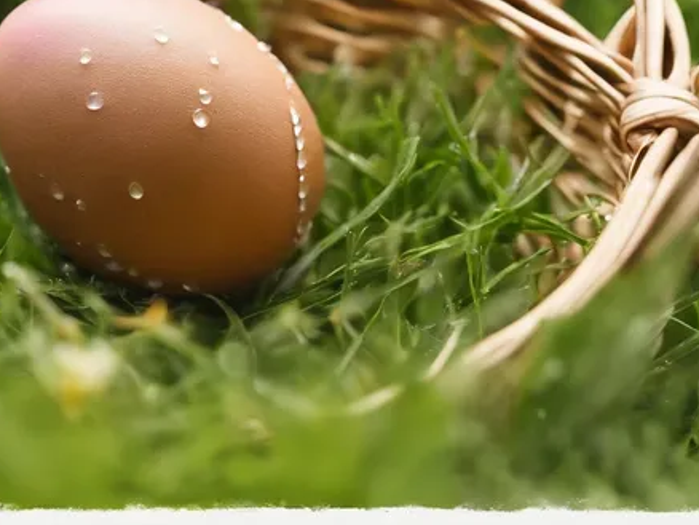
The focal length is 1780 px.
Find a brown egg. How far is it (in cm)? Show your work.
Position in the image: (154, 134)
Edges: (3, 23), (294, 246)
Apparent size = sqrt((294 - 3)**2 + (246 - 23)**2) = 367 px
True size ~ 6.0 cm
Distance = focal length * true size / apparent size = 1780 * 6.0 / 367 = 29.1 cm
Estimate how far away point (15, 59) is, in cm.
29.5
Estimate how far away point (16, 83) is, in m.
0.294
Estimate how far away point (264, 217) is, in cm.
29.8
